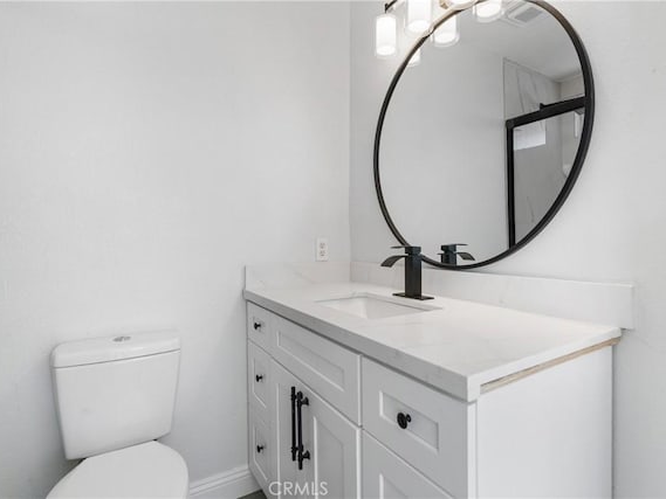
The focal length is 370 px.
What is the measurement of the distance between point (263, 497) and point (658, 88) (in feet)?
6.27

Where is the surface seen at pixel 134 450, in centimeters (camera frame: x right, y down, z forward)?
(-63, 64, 122)

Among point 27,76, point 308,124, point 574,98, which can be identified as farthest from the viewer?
point 308,124

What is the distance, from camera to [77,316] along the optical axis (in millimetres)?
1339

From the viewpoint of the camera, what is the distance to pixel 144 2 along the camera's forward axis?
4.70ft

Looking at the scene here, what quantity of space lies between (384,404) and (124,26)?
5.15 feet

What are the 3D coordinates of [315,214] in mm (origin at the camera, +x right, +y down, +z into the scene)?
(-81, -168, 1792)

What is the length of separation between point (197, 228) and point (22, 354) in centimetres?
69

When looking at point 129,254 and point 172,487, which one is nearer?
point 172,487

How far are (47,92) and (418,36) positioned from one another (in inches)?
52.7

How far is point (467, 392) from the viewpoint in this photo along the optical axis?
59cm

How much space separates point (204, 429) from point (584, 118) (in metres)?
1.71

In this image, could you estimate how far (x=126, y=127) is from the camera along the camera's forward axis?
1.40 m

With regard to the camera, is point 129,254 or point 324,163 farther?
point 324,163

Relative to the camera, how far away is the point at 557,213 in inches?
39.6

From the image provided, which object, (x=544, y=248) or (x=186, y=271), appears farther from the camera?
(x=186, y=271)

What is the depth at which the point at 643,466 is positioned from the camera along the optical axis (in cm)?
85

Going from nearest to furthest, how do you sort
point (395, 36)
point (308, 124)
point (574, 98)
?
point (574, 98), point (395, 36), point (308, 124)

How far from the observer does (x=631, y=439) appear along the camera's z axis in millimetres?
872

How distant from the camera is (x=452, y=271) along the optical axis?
4.34ft

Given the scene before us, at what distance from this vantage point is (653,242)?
826mm

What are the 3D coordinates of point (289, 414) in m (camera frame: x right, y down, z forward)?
(-0.14, 0.54, 1.24)

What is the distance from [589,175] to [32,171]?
5.51ft
